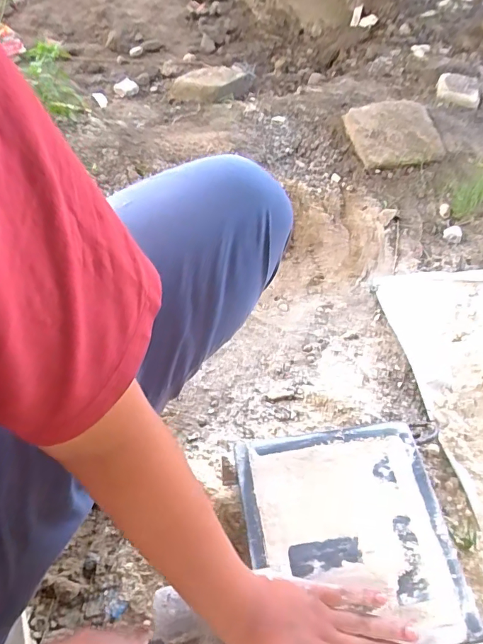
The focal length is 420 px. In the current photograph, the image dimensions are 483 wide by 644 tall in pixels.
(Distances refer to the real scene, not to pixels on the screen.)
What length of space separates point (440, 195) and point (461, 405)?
0.510 m

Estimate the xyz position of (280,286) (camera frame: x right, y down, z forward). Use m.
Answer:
(0.076, -0.069, 0.835)

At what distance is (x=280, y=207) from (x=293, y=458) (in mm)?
321

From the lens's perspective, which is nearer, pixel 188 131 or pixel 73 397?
pixel 73 397

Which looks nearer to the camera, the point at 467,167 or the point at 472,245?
the point at 472,245

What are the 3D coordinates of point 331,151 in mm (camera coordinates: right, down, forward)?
(224, -423, 1055)

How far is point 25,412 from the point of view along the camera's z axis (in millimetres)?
209

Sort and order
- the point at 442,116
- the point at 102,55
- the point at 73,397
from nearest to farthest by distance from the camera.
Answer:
the point at 73,397 → the point at 442,116 → the point at 102,55

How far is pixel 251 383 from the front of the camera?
28.77 inches

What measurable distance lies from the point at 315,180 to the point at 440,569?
784 millimetres

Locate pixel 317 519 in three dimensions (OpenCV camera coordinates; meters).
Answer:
(0.091, 0.236, 0.507)

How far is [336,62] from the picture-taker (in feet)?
5.116

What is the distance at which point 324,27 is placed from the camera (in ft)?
5.645

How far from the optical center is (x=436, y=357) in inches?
29.70

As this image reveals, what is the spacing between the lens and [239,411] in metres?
0.698

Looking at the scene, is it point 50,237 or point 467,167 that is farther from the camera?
point 467,167

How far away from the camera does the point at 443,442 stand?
67.3 cm

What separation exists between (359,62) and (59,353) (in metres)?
1.673

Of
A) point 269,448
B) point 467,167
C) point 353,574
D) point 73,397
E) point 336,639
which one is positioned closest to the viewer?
point 73,397

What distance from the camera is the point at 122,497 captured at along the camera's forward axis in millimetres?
301

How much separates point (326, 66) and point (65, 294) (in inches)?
70.04

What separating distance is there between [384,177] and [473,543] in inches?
29.71

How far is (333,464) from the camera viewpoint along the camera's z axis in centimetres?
54.2
